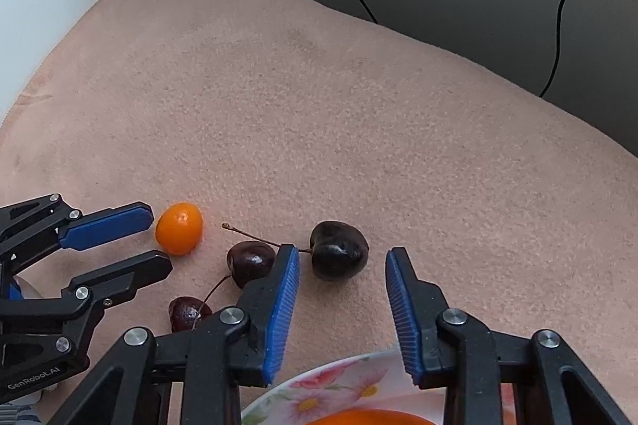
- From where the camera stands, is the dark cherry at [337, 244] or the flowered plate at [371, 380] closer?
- the flowered plate
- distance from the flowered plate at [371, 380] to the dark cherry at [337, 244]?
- about 59 millimeters
